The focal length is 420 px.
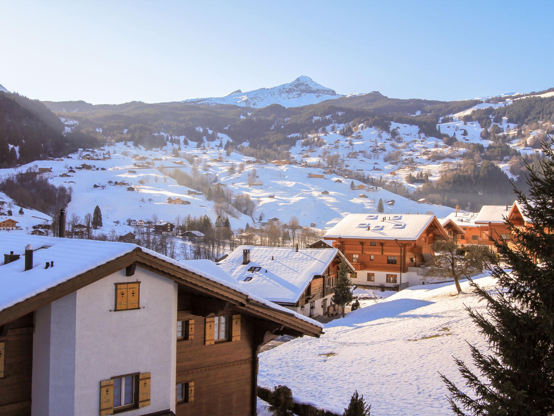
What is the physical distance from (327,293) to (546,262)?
3224 cm

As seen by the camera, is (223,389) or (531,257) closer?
(531,257)

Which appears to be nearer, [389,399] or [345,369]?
[389,399]

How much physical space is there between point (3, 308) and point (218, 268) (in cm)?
599

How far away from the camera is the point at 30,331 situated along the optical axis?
7.19 meters

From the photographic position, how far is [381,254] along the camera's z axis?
47.8 meters

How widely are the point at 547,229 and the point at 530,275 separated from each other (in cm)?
143

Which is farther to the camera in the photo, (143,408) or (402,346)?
(402,346)

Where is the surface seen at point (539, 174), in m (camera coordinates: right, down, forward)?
(4.52, -0.58, 7.16)

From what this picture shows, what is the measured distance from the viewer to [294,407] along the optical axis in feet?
43.9

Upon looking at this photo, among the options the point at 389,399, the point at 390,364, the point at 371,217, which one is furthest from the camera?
the point at 371,217

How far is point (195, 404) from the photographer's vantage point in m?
9.21

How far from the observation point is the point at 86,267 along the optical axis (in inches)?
257

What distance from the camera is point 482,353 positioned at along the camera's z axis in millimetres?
17062

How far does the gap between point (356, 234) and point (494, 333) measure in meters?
43.8

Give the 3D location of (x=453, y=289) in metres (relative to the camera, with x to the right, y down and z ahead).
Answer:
(14.14, 6.51, 33.28)

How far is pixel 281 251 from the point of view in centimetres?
3953

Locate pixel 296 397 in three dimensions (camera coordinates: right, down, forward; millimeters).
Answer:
(665, 6522, 14281)

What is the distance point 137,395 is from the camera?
7.49 m

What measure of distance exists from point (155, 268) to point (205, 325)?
2472mm

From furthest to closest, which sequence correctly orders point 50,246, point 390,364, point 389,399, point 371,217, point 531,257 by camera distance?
point 371,217, point 390,364, point 389,399, point 50,246, point 531,257

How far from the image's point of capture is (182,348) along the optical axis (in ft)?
29.6

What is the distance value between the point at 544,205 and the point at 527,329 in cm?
203
